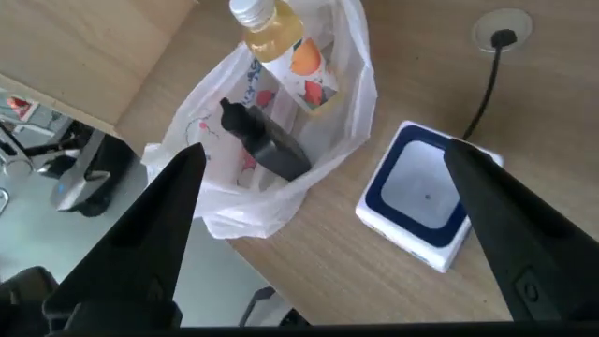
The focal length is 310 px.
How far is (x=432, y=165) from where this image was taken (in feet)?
0.90

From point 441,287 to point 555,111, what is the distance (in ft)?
0.69

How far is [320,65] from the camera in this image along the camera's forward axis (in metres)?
0.36

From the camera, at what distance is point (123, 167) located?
1.79m

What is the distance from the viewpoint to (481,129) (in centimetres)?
33.0

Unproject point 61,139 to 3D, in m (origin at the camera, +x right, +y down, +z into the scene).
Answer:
(-1.401, -0.163, 1.770)

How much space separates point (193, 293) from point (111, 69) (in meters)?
1.04

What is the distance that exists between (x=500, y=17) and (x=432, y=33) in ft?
0.25

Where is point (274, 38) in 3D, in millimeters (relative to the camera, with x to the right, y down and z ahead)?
(-26, -129, 308)

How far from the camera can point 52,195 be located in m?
1.66

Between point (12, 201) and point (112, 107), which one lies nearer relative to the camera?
point (112, 107)

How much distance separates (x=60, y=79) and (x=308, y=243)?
548 mm

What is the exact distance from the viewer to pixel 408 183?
11.12 inches

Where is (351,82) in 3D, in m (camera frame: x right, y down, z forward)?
(0.068, -0.111, 0.404)

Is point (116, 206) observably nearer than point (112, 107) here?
No

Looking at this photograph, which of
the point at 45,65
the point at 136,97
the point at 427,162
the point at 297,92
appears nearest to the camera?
the point at 427,162

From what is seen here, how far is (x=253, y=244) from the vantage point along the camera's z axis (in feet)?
1.32

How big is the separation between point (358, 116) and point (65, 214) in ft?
7.34

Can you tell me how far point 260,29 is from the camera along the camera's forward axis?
0.992 ft

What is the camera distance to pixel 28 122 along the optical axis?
2.38 m

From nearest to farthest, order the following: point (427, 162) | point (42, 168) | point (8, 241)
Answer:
point (427, 162) → point (42, 168) → point (8, 241)

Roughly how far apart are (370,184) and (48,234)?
7.776ft

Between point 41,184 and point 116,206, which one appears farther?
point 41,184
